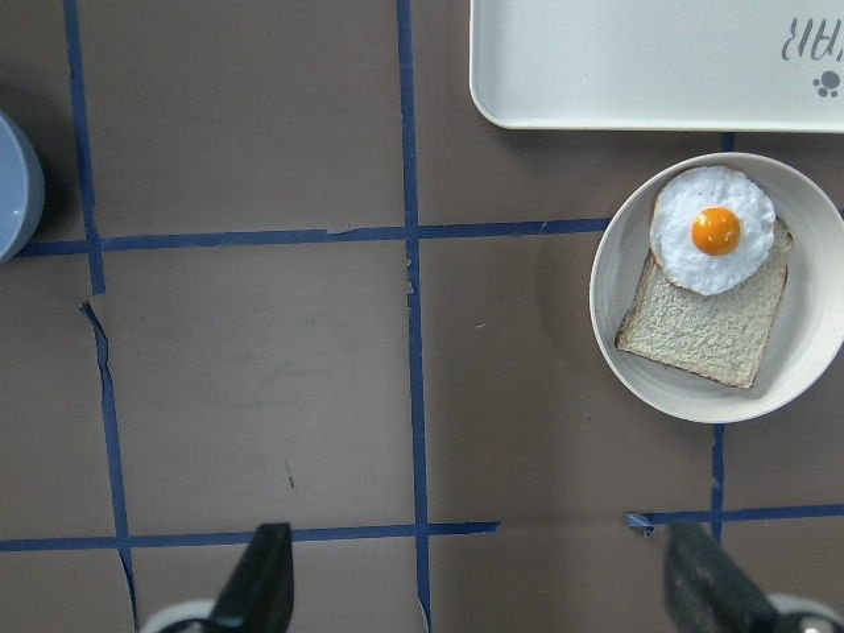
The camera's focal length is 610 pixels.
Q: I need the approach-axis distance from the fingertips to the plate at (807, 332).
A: 0.315 metres.
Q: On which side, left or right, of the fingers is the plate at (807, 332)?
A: Right.
